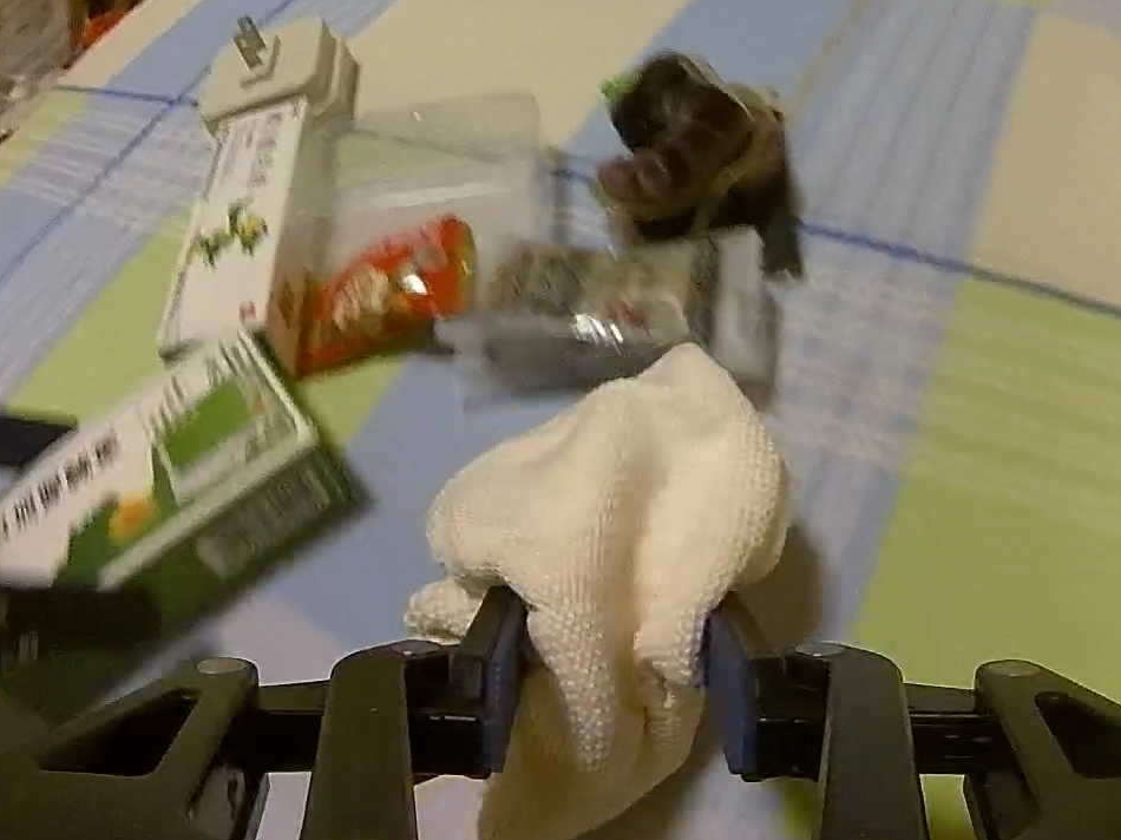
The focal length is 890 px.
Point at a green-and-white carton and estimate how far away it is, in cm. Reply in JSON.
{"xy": [211, 470], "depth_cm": 20.9}
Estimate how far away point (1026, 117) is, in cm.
29.7
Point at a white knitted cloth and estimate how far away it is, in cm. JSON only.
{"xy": [650, 497], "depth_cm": 14.8}
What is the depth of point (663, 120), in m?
0.262
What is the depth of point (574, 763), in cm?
13.0
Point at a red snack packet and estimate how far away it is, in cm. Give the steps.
Pixel: (408, 283)
Edge pixels: (303, 345), (473, 245)
Size in the image = √((473 - 303)² + (345 - 245)²) = 197 px
Actual size ≈ 6.1 cm
Depth = focal length × actual size / size in the image = 890 × 6.1 / 197 = 27.6 cm
